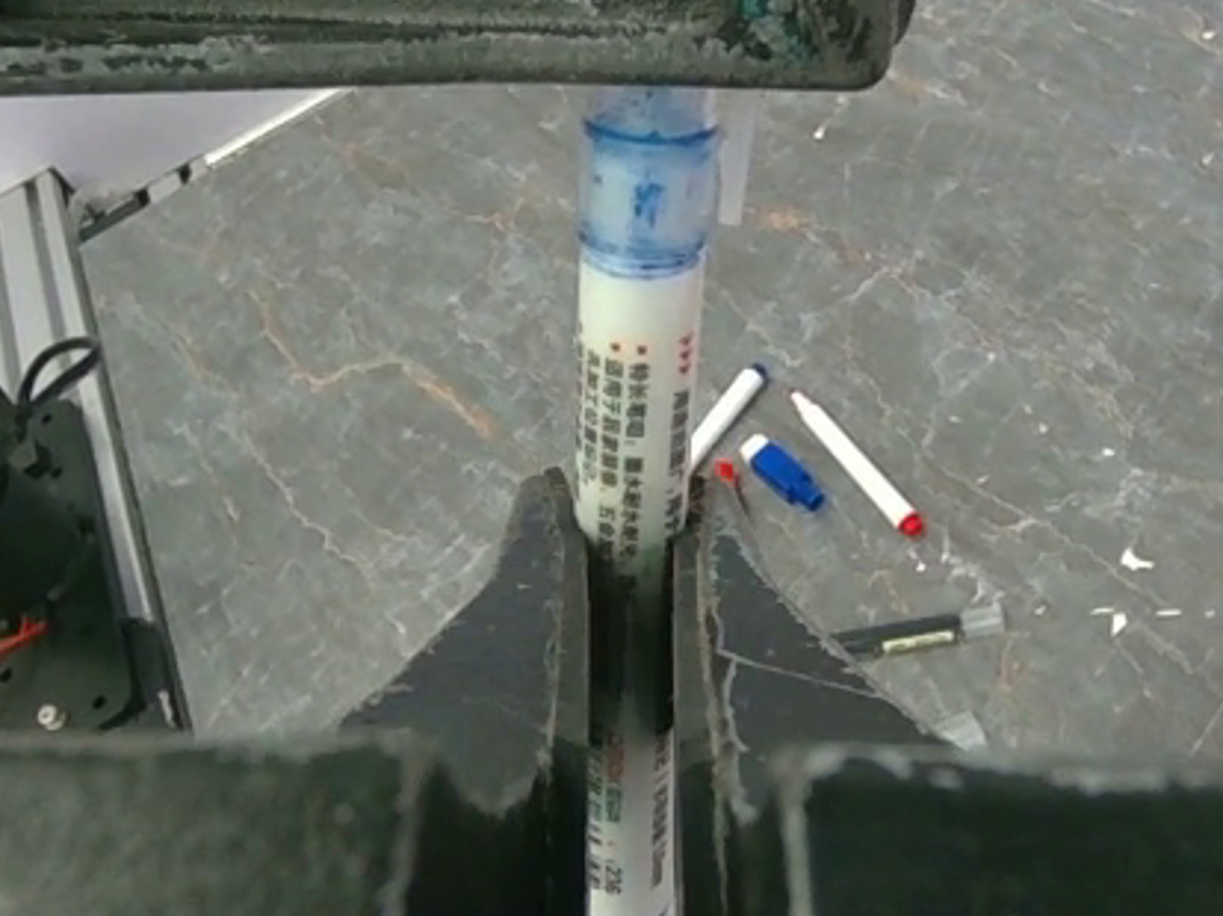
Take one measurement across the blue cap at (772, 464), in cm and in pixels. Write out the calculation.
Actual size ≈ 3.9 cm
Edges: (749, 441), (816, 507)
Apparent size = √((816 − 749)² + (507 − 441)²) = 94 px
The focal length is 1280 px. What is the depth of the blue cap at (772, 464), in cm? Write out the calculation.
Depth = focal length × actual size ÷ apparent size = 1280 × 3.9 ÷ 94 = 53.1 cm
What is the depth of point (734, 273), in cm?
59.1
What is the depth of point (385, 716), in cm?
8.2
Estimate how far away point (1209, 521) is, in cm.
45.8
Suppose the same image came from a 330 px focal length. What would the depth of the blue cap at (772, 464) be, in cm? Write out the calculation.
Depth = focal length × actual size ÷ apparent size = 330 × 3.9 ÷ 94 = 13.7 cm
